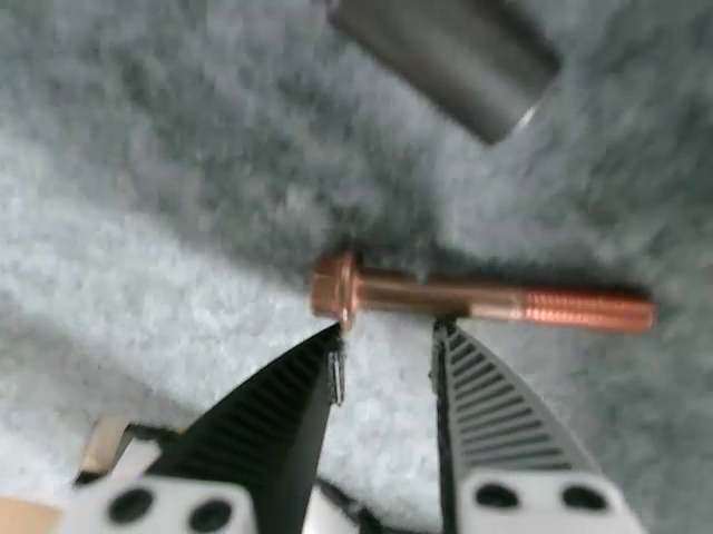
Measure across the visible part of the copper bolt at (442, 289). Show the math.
Physical span ≈ 7.4 cm
Endpoints: (311, 287), (638, 294)
Span in the image = √((638 − 311)² + (294 − 287)²) = 327 px
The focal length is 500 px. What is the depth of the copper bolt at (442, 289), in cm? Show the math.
Distance = focal length × physical span ÷ span in the image = 500 × 7.4 ÷ 327 = 11.3 cm
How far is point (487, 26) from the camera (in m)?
0.075
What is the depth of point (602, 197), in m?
0.100
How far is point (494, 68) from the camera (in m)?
0.078
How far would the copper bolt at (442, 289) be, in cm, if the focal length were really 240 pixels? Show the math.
Distance = focal length × physical span ÷ span in the image = 240 × 7.4 ÷ 327 = 5.4 cm
